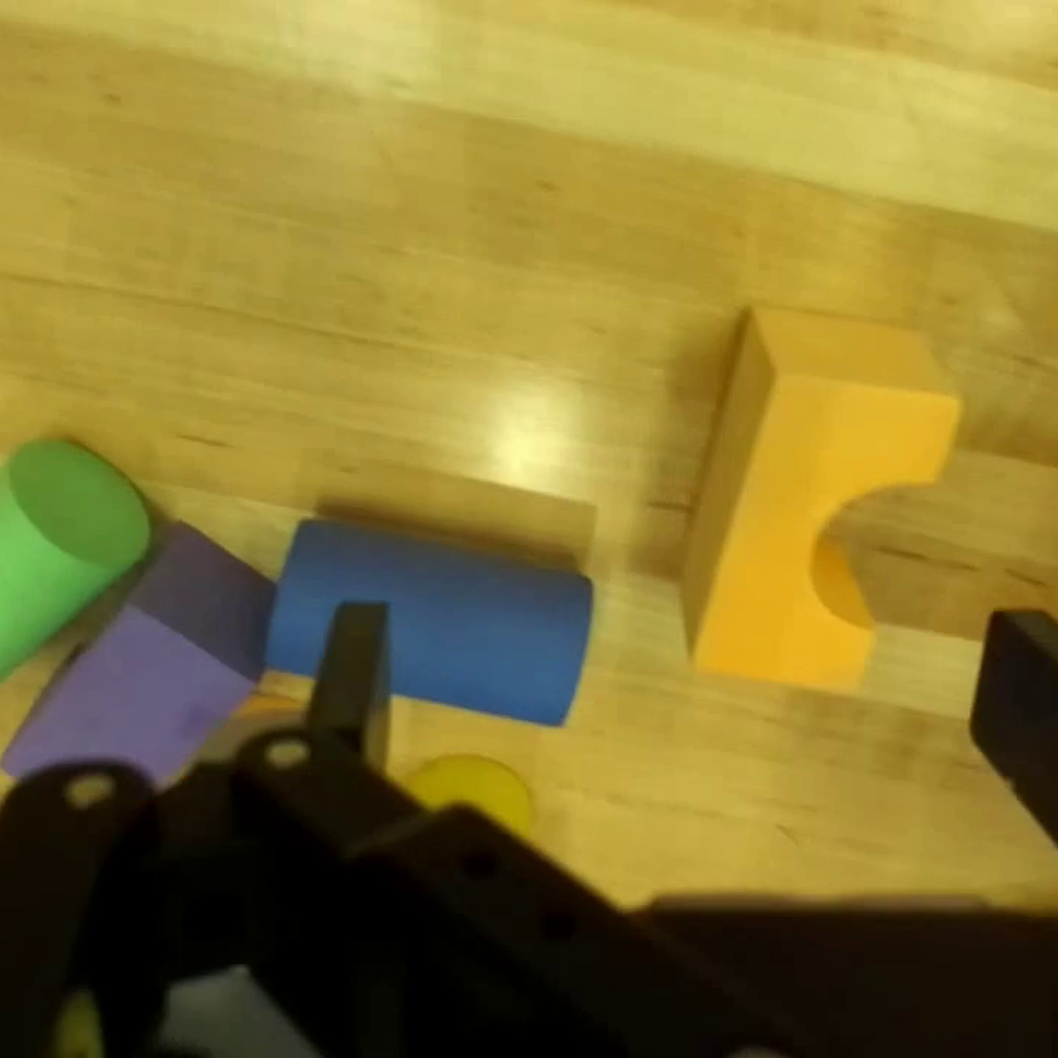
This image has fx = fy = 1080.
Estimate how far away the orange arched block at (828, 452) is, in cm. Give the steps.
True span ≈ 8.2 cm
Edge pixels: (766, 680), (865, 322)
Apparent span = √((865 − 766)² + (680 − 322)²) = 371 px
Distance = focal length × true span ÷ apparent span = 1080 × 8.2 ÷ 371 = 23.9 cm
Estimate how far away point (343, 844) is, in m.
0.096
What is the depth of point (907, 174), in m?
0.226
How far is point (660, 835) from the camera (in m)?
0.332
